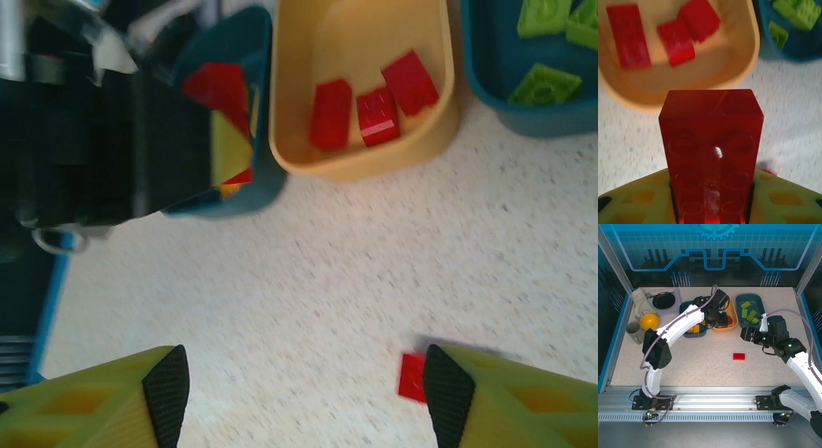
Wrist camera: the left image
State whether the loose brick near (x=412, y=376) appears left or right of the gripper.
right
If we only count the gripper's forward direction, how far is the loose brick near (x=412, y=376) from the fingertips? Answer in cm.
11.8 centimeters
